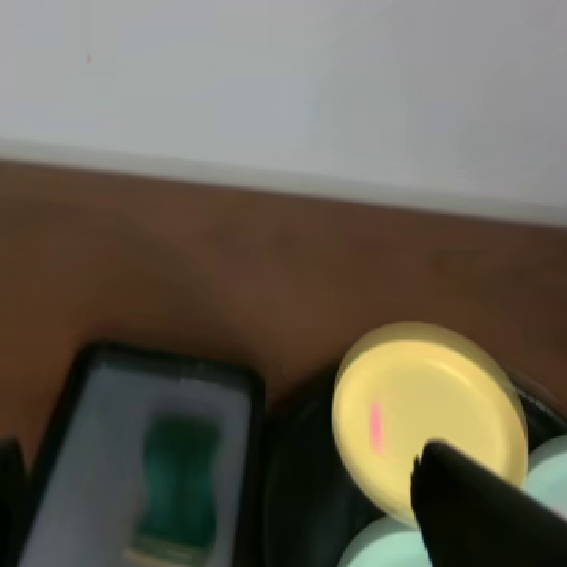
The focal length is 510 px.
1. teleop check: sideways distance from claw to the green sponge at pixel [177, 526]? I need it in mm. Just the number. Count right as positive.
-38
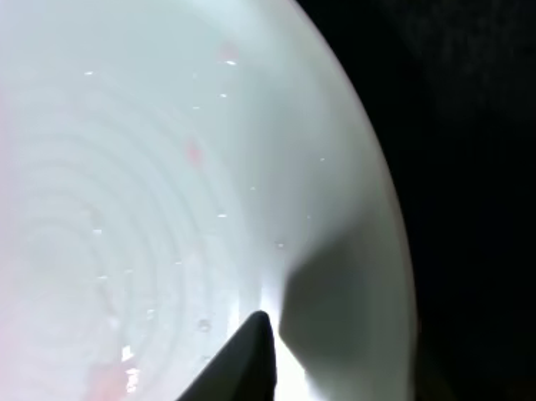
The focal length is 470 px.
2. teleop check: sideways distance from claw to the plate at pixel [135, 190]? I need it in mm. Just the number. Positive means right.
-46
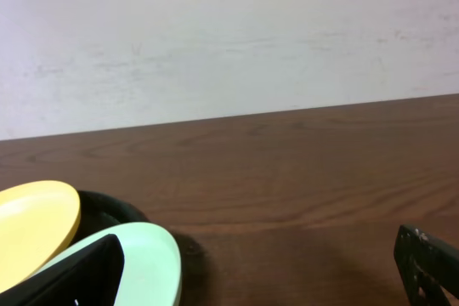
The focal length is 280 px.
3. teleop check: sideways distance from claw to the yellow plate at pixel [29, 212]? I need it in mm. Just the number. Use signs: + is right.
-302
